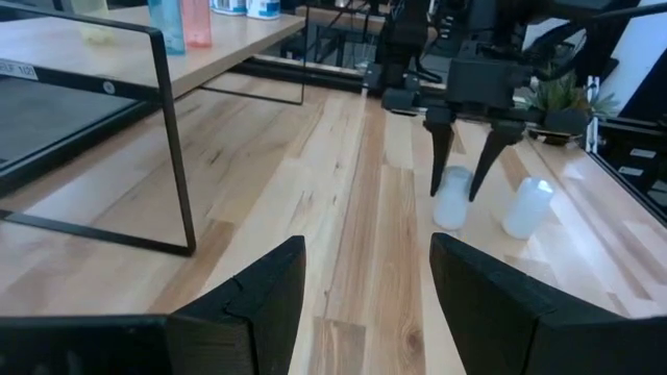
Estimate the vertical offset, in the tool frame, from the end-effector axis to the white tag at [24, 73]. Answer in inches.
up 2.1 inches

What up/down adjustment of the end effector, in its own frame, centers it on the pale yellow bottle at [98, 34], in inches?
up 3.2 inches

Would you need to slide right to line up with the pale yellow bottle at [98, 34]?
no

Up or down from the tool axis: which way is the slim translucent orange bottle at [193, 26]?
up

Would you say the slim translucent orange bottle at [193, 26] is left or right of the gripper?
left

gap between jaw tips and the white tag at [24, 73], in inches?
10.2 inches

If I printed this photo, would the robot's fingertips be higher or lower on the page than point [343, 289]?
higher

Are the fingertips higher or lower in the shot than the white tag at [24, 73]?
lower

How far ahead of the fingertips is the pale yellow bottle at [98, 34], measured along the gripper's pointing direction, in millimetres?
201 millimetres

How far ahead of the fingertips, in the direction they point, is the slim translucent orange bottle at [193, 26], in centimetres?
23.0 centimetres

